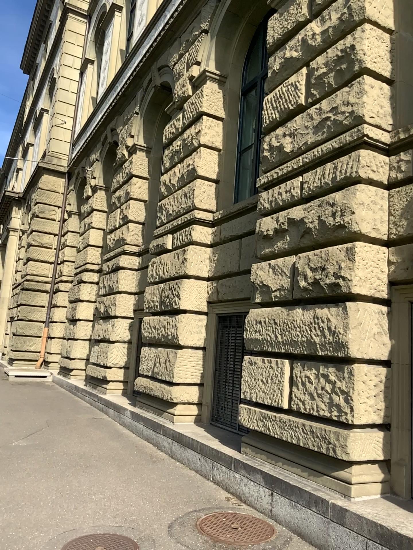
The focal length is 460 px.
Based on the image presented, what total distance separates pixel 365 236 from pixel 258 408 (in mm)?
1976

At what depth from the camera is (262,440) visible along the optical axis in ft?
14.6

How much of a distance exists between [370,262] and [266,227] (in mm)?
1355

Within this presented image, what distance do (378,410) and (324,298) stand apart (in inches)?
39.7

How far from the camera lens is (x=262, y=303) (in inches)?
189

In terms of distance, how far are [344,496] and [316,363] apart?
104 centimetres

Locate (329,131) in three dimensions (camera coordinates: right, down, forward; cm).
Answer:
(118, -132, 438)

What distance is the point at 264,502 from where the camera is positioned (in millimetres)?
4145

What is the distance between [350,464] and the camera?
3572 millimetres

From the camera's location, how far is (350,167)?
13.3 feet

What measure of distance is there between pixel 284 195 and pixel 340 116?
94cm

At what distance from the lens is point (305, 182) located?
453 centimetres

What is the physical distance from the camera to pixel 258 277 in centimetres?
485

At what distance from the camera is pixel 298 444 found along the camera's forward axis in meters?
4.00

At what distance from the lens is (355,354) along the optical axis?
3.70 m

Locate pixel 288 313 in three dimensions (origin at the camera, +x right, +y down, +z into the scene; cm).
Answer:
(78, 42, 434)

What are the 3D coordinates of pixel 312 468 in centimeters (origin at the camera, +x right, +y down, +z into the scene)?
(89, 167, 384)
